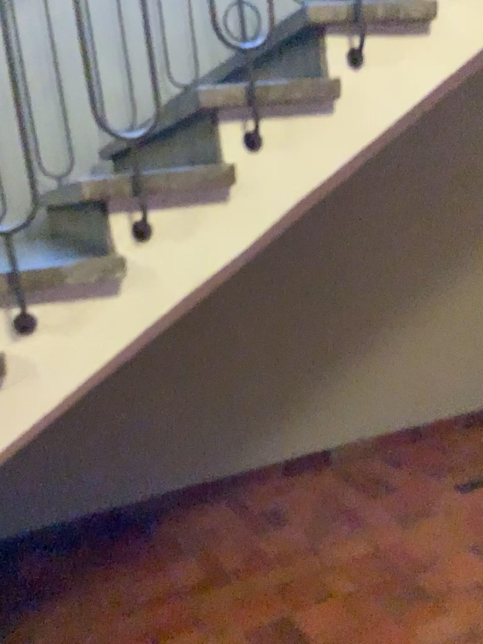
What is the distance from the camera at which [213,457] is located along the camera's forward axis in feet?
11.8

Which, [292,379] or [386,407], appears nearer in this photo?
[292,379]

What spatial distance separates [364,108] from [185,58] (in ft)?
5.69

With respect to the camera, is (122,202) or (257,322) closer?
(122,202)

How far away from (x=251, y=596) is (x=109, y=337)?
1.56 meters

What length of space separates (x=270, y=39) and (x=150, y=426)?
2170 mm

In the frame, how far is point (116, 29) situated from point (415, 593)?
2.72m

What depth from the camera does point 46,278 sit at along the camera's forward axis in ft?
5.02

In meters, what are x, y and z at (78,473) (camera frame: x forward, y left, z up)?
(3.35, 0.81, -0.75)

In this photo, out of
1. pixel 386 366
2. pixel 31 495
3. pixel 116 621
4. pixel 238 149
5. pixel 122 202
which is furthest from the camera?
pixel 386 366

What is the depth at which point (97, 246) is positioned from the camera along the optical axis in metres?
2.29

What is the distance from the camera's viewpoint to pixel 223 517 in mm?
3354

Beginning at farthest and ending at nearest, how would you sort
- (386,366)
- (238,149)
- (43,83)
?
1. (386,366)
2. (43,83)
3. (238,149)

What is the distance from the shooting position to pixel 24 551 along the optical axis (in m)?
3.20

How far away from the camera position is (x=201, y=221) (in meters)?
1.61

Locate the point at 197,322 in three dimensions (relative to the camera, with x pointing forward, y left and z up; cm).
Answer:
(346, 22, 0)

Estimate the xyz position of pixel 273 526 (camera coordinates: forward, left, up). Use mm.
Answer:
(3211, -153, -977)

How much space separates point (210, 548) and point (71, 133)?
1.99 m

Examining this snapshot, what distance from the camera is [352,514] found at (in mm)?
3238

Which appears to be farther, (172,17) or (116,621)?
(172,17)

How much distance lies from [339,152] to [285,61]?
28cm

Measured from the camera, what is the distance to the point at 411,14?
175cm

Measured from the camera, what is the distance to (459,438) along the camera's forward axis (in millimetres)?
3933
